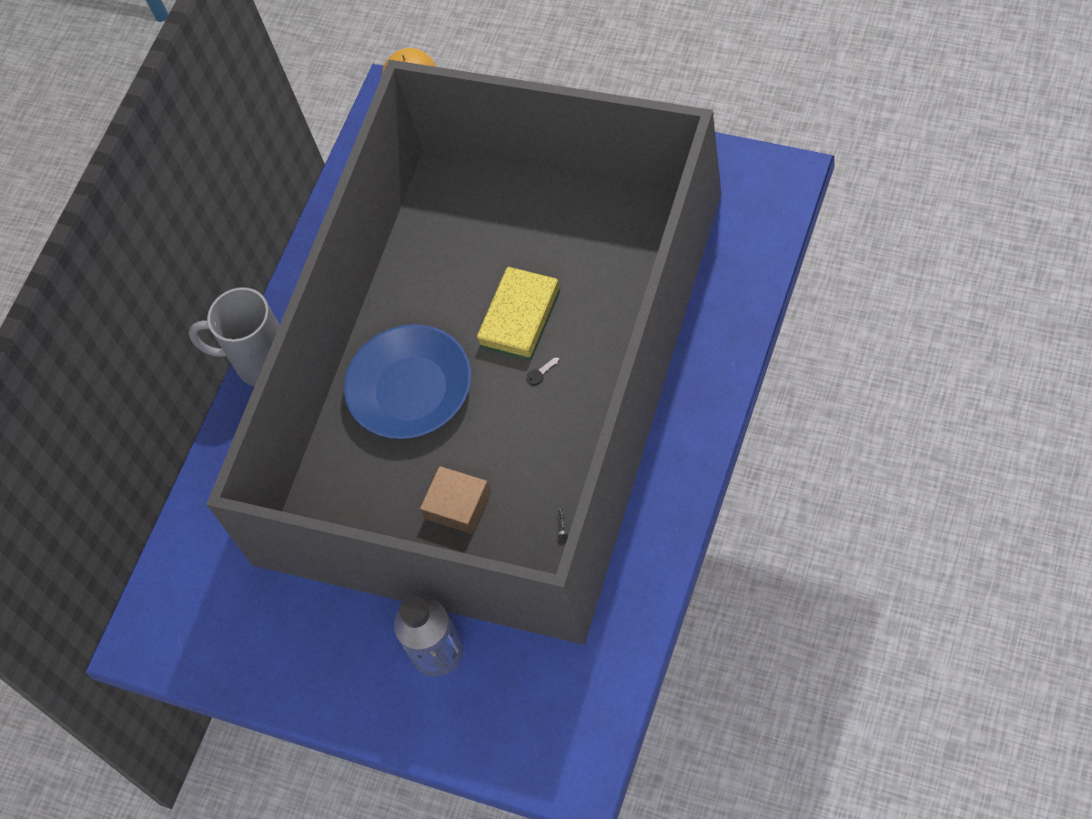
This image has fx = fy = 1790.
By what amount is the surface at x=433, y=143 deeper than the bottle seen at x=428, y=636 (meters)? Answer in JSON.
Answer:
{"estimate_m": 0.39}
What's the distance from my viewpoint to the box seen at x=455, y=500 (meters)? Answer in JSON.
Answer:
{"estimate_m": 2.01}
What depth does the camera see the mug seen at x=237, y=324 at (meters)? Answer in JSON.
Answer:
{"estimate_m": 2.14}
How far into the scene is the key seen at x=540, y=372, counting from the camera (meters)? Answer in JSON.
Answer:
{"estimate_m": 2.10}
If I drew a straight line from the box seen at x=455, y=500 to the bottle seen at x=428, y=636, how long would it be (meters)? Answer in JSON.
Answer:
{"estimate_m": 0.20}
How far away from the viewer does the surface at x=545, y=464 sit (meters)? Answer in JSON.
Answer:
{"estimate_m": 2.05}
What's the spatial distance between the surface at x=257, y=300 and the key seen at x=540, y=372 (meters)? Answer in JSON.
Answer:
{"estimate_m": 0.35}
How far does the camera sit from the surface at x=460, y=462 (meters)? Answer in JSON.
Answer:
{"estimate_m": 2.07}
